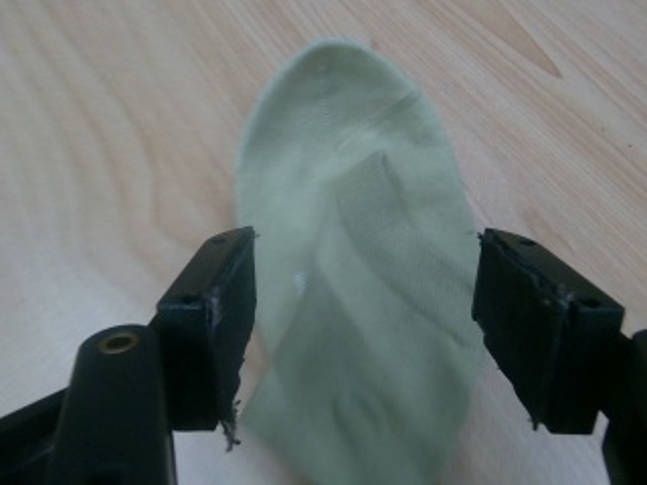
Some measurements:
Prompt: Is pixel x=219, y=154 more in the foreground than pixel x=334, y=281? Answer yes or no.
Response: no

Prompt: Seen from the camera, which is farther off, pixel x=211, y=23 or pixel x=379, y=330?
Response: pixel x=211, y=23

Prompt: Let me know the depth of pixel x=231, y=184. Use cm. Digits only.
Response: 15.6

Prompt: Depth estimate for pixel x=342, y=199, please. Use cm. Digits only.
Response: 13.6

